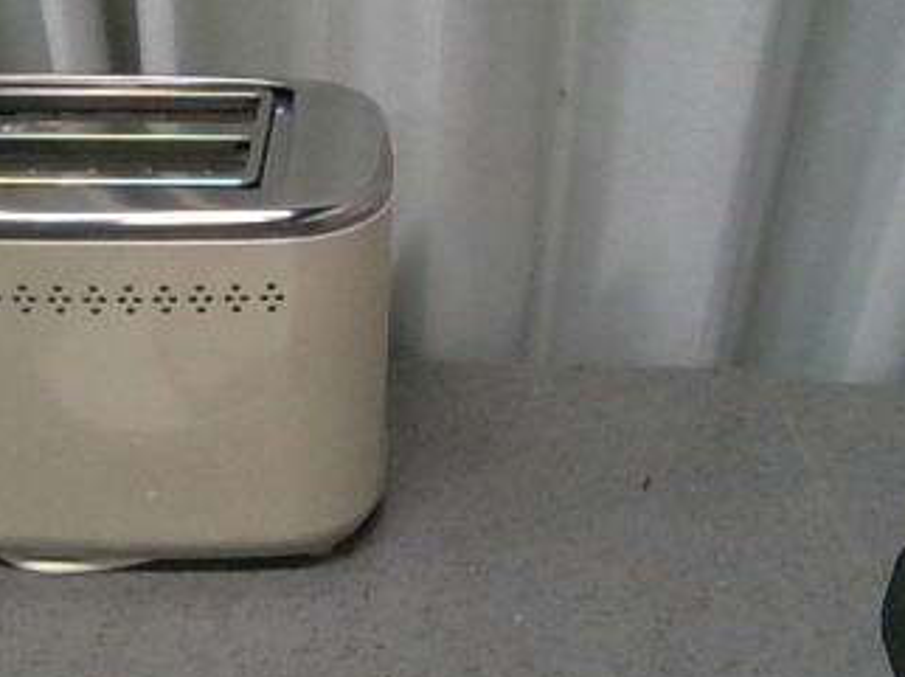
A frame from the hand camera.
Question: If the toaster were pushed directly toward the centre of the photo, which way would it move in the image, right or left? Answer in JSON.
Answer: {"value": "right"}

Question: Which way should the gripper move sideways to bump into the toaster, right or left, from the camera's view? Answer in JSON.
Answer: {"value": "left"}

